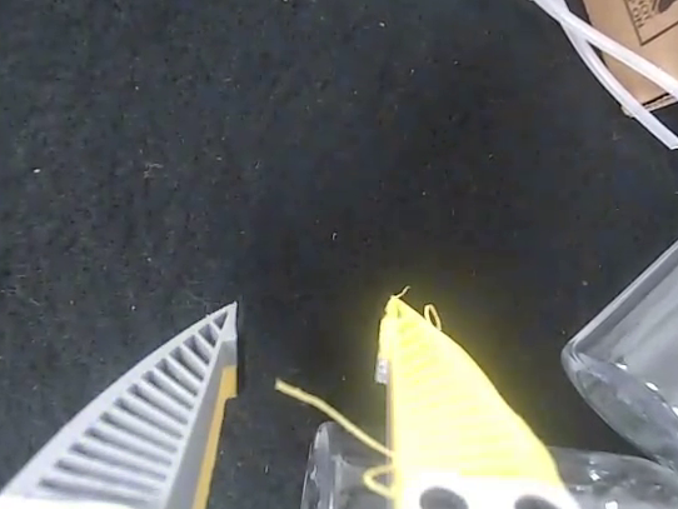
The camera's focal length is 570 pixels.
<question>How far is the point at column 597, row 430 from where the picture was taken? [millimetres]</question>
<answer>Roughly 162 mm from the viewpoint.</answer>
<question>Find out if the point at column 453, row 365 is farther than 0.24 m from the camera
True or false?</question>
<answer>False.</answer>
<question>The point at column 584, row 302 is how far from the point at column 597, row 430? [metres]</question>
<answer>Estimated: 0.04 m.</answer>
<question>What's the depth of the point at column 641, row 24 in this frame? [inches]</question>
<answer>Roughly 6 in from the viewpoint.</answer>
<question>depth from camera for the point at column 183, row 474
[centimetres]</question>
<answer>8 cm or so.</answer>
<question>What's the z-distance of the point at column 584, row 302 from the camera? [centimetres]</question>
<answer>16 cm or so.</answer>
